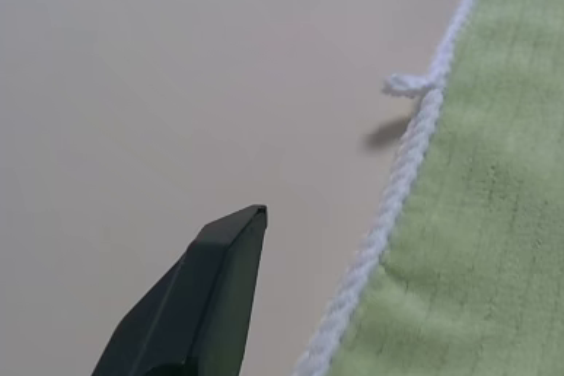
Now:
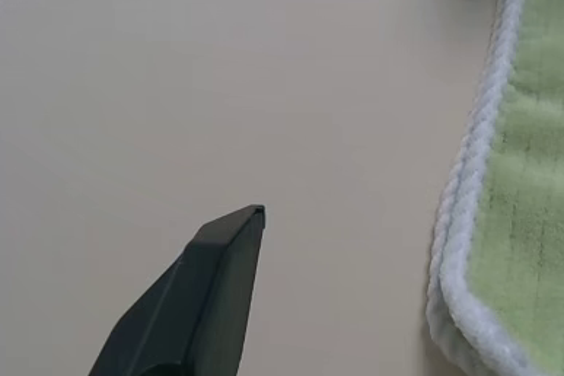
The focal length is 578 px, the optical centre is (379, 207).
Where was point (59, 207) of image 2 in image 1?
[1, 207]
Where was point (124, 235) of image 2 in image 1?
[64, 236]
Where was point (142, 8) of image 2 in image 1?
[102, 23]
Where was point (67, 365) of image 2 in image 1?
out of view
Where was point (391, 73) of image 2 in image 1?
[333, 100]
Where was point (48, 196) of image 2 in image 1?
out of view
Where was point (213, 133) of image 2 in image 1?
[160, 145]
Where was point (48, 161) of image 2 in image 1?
out of view
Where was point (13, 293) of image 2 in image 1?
out of view
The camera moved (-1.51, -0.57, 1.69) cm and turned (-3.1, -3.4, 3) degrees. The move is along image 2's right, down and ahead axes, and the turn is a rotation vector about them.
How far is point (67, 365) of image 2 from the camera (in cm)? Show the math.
Same point in image 1: out of view, so can't triangulate
Depth ~ 21.8 cm
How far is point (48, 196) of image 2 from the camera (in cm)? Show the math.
Same point in image 1: out of view, so can't triangulate
Depth ~ 25.6 cm
